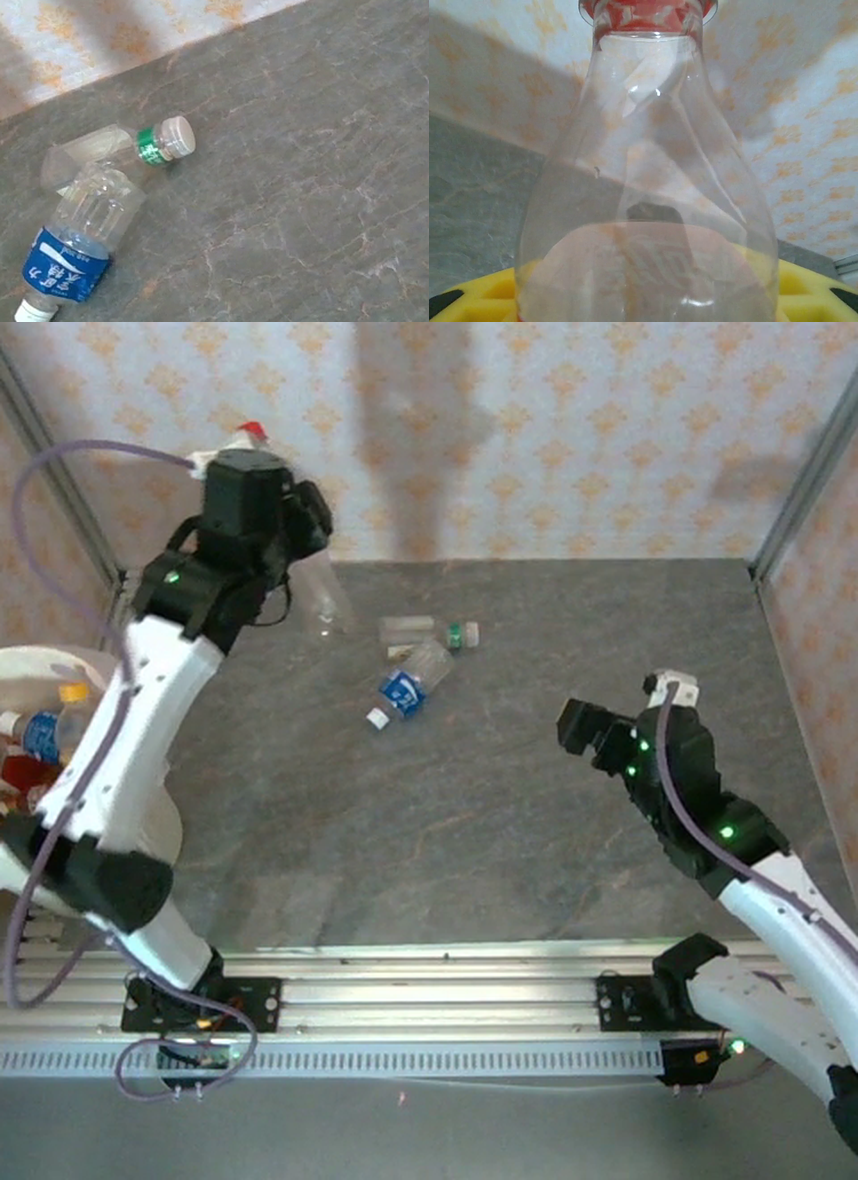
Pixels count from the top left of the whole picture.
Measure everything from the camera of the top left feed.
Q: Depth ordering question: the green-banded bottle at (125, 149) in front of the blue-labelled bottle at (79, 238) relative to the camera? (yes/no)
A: No.
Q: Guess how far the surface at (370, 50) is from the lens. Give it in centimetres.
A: 46.2 centimetres.
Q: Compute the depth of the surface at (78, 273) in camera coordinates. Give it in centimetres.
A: 40.4 centimetres.
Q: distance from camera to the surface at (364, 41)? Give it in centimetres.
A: 47.4 centimetres.
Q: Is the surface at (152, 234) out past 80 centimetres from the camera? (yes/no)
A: No.
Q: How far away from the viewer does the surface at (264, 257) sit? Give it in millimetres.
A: 372 millimetres.
